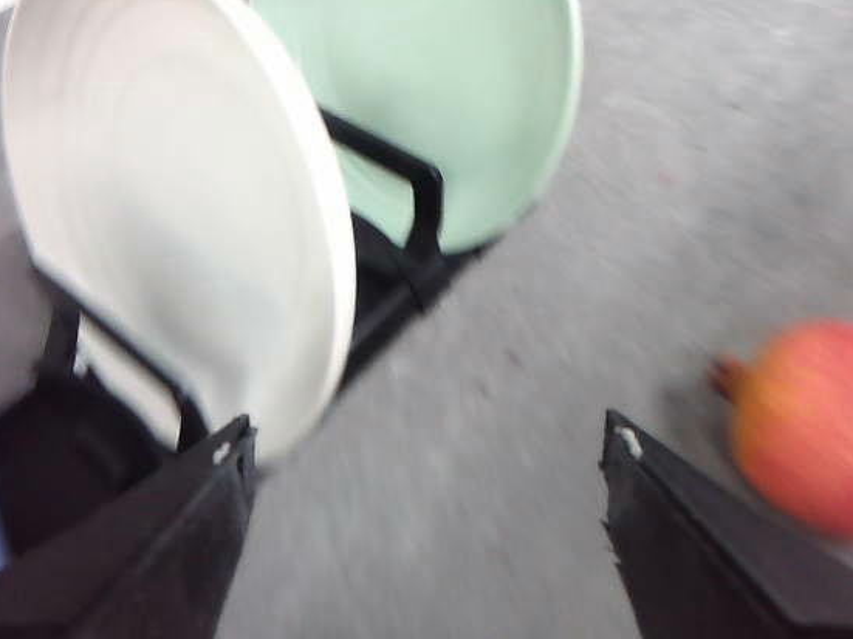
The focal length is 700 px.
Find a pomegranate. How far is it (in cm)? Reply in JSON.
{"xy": [818, 426], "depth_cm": 25.1}
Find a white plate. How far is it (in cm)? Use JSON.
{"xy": [174, 166], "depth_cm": 29.8}
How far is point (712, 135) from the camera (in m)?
0.454
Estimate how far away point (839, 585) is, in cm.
7.6
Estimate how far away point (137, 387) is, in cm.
31.4
